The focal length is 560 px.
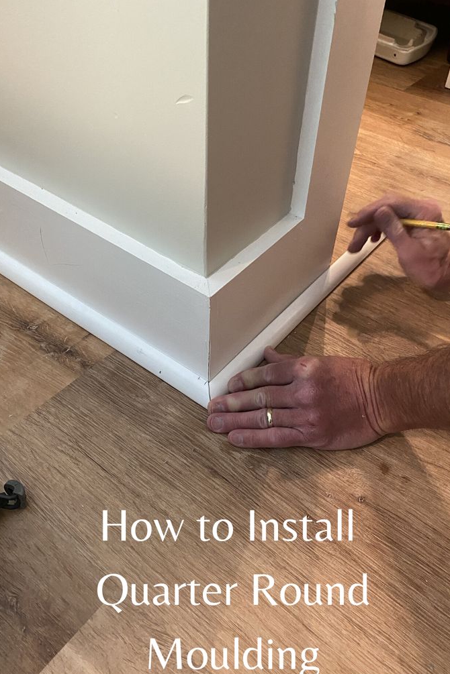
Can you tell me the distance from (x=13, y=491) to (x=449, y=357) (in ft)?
1.65

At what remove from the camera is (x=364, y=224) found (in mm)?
836

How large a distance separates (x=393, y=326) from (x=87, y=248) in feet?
1.50

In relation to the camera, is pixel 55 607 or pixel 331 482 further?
pixel 331 482

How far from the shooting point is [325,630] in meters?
0.55

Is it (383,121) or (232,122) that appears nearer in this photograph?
(232,122)

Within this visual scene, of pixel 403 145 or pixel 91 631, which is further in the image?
pixel 403 145

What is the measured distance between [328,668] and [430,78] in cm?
143

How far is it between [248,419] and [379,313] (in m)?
0.31

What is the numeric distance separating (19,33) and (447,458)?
69 cm

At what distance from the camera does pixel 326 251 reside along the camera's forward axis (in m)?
0.87

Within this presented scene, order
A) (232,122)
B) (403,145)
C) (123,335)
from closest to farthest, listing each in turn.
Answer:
(232,122)
(123,335)
(403,145)

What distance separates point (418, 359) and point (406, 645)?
12.1 inches

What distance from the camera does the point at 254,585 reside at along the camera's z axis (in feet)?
1.90

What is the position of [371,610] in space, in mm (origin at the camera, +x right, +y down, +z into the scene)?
(148, 278, 565)

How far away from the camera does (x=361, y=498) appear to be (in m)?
0.65

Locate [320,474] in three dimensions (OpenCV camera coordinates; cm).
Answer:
(11, 16, 67)

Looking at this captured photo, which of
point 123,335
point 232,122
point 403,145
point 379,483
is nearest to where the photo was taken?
point 232,122

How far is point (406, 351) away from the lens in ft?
2.65

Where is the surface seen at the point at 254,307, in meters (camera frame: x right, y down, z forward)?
(0.04, -0.04, 0.74)

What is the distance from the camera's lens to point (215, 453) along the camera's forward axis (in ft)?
2.25

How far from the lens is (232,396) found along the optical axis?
708 millimetres

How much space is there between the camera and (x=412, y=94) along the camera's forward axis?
139 cm
